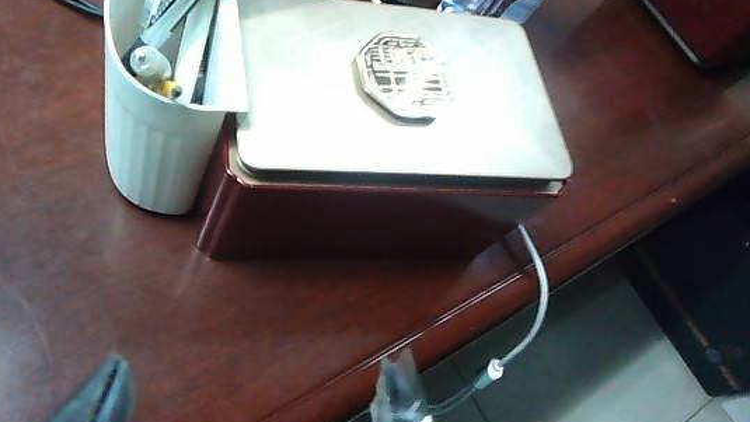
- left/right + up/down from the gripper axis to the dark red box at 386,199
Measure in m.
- The sideways and vertical offset from the gripper's axis to the dark red box at 386,199 is 0.038 metres right and 0.085 metres down.
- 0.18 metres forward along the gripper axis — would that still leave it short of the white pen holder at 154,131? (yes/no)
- No
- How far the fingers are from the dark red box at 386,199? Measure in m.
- About 0.178 metres from the dark red box at 386,199.
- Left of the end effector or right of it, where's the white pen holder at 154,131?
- The white pen holder at 154,131? left.
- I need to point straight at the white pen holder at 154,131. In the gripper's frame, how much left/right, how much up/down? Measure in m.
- The in-plane displacement from the gripper axis to the white pen holder at 154,131 amounts to 0.054 metres left and 0.049 metres down.
